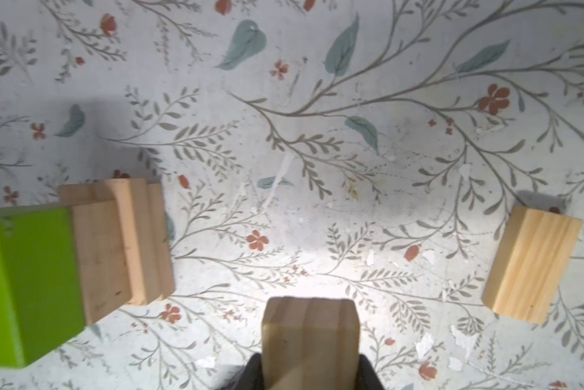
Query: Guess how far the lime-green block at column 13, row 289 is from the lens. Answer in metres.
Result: About 0.106 m.
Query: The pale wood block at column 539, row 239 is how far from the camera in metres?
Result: About 0.146 m.
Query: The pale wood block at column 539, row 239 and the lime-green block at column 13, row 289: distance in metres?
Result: About 0.249 m.
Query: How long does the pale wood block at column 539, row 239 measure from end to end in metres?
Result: About 0.059 m.
